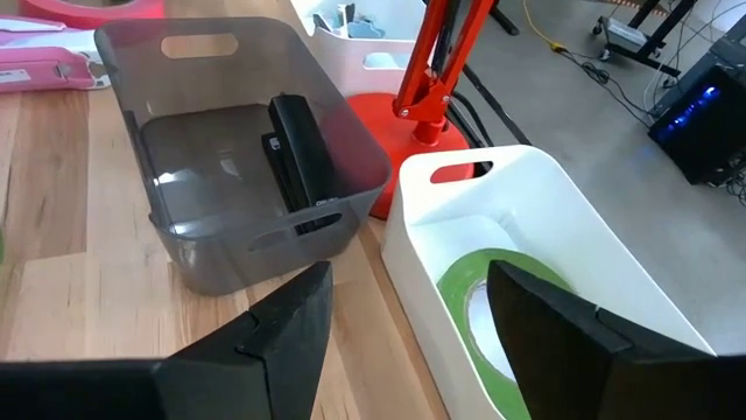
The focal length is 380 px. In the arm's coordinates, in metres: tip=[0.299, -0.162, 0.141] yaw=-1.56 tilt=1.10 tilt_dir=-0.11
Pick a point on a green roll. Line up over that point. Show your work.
Green roll: pixel (464, 278)
Going straight down, the gripper lands at: (335, 411)
Offset right in the image ≈ 0.080 m
Offset up in the image ≈ 0.083 m
Image right, in the arm's axes = (cos(yaw), sin(yaw)) = (cos(-1.56), sin(-1.56)) = (0.011, -1.000)
Image up, in the arm's axes = (-sin(yaw), cos(yaw)) = (1.000, 0.011)
Move = offset right × image right + offset up × image up = 0.080 × (0.011, -1.000) + 0.083 × (1.000, 0.011) = (0.084, -0.079) m
Goal = tip + move = (0.299, -0.162) + (0.084, -0.079) = (0.383, -0.241) m
Length of the move = √(0.084² + (-0.079)²) = 0.115 m
Already lined up (within 0.02 m)? 0.115 ≥ 0.02, so no
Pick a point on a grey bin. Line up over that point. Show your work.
Grey bin: pixel (192, 99)
Going straight down, the gripper lands at: (335, 411)
Offset right in the image ≈ -0.150 m
Offset up in the image ≈ 0.229 m
Image right, in the arm's axes = (cos(yaw), sin(yaw)) = (cos(-1.56), sin(-1.56)) = (0.011, -1.000)
Image up, in the arm's axes = (-sin(yaw), cos(yaw)) = (1.000, 0.011)
Move = offset right × image right + offset up × image up = -0.150 × (0.011, -1.000) + 0.229 × (1.000, 0.011) = (0.227, 0.153) m
Goal = tip + move = (0.299, -0.162) + (0.227, 0.153) = (0.526, -0.009) m
Length of the move = √(0.227² + 0.153²) = 0.274 m
Already lined up (within 0.02 m)? 0.274 ≥ 0.02, so no
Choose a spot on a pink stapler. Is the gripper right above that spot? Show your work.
Pink stapler: pixel (50, 58)
Going straight down, the gripper lands at: (335, 411)
Offset right in the image ≈ -0.251 m
Offset up in the image ≈ 0.221 m
Image right, in the arm's axes = (cos(yaw), sin(yaw)) = (cos(-1.56), sin(-1.56)) = (0.011, -1.000)
Image up, in the arm's axes = (-sin(yaw), cos(yaw)) = (1.000, 0.011)
Move = offset right × image right + offset up × image up = -0.251 × (0.011, -1.000) + 0.221 × (1.000, 0.011) = (0.218, 0.253) m
Goal = tip + move = (0.299, -0.162) + (0.218, 0.253) = (0.517, 0.091) m
Length of the move = √(0.218² + 0.253²) = 0.334 m
Lined up (within 0.02 m)? 0.334 ≥ 0.02, so no
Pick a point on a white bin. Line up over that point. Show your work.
White bin: pixel (519, 208)
Going straight down, the gripper lands at: (335, 411)
Offset right in the image ≈ 0.141 m
Offset up in the image ≈ 0.159 m
Image right, in the arm's axes = (cos(yaw), sin(yaw)) = (cos(-1.56), sin(-1.56)) = (0.011, -1.000)
Image up, in the arm's axes = (-sin(yaw), cos(yaw)) = (1.000, 0.011)
Move = offset right × image right + offset up × image up = 0.141 × (0.011, -1.000) + 0.159 × (1.000, 0.011) = (0.161, -0.139) m
Goal = tip + move = (0.299, -0.162) + (0.161, -0.139) = (0.460, -0.301) m
Length of the move = √(0.161² + (-0.139)²) = 0.213 m
Already lined up (within 0.02 m)? 0.213 ≥ 0.02, so no
